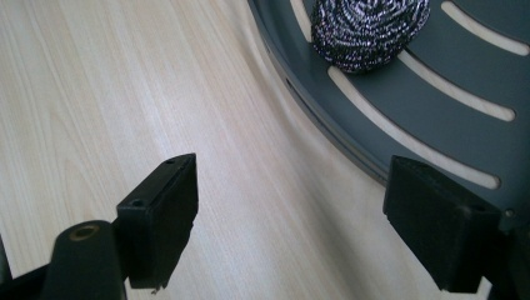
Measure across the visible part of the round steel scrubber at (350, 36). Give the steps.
Physical size ≈ 5.5 cm
Edges: (311, 36), (414, 36)
Size in pixels = 414 − 311 = 103 px
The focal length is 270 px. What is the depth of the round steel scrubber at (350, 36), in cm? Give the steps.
Depth = focal length × physical size ÷ size in pixels = 270 × 5.5 ÷ 103 = 14.4 cm
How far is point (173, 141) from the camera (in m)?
0.188
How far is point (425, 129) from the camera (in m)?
0.162
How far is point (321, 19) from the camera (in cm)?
14.6
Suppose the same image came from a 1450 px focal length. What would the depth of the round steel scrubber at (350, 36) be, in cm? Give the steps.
Depth = focal length × physical size ÷ size in pixels = 1450 × 5.5 ÷ 103 = 77.4 cm
